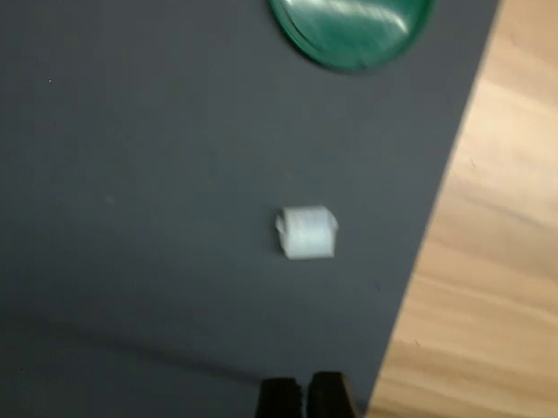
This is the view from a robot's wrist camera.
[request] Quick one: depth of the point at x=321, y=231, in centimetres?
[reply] About 28.8 cm
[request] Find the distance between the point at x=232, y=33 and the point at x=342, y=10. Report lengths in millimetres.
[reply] About 58 mm
